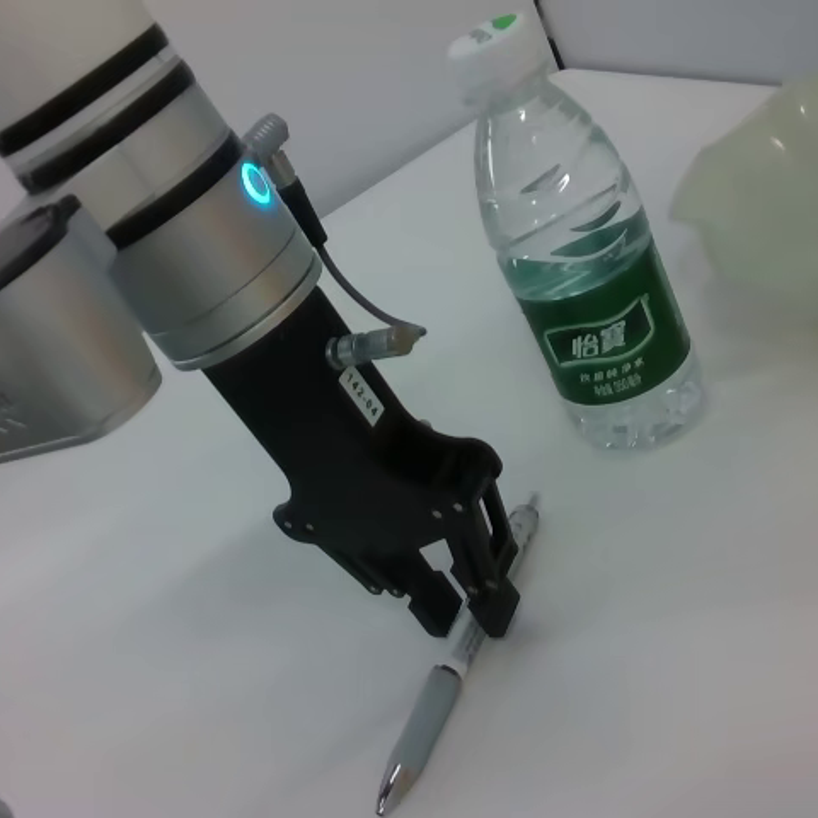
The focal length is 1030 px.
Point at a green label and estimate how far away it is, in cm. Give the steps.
Pixel: (614, 339)
Edge pixels: (547, 362), (675, 305)
Size in pixels = sqrt((675 - 547)^2 + (362 - 305)^2) = 140 px
True size: about 5.5 cm
Depth = focal length * true size / size in pixels = 1030 * 5.5 / 140 = 40.5 cm
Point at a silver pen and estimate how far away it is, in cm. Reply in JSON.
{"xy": [440, 694], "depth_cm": 36.4}
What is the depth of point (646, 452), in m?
0.43
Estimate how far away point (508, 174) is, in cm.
38.1
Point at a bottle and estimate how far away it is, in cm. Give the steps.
Pixel: (561, 208)
Edge pixels: (501, 265), (640, 203)
Size in pixels = sqrt((640 - 501)^2 + (265 - 203)^2) = 152 px
True size: about 5.7 cm
Depth = focal length * true size / size in pixels = 1030 * 5.7 / 152 = 38.6 cm
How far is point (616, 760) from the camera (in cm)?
32.1
